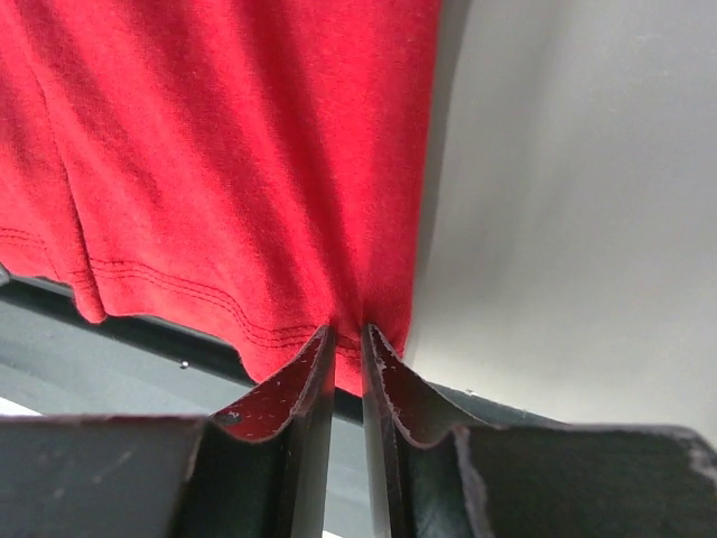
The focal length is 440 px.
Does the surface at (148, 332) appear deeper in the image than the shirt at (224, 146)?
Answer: Yes.
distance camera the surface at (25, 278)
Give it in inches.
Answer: About 9.2 in.
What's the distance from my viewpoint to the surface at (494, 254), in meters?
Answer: About 0.118 m.
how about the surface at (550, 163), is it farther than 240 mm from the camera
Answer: No.
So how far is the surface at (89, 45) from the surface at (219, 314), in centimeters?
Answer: About 9.0 cm.
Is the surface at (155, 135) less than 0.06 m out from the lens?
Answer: No.
